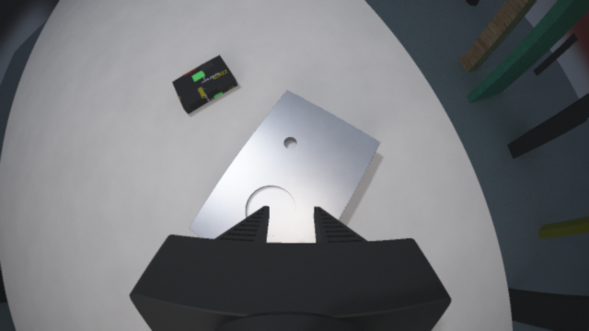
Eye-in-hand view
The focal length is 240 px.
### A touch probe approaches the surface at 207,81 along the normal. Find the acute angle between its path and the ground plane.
90 degrees

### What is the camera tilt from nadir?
16 degrees

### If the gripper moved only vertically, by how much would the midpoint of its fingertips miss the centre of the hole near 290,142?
0.07 metres

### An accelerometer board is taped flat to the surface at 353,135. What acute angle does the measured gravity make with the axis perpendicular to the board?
0 degrees

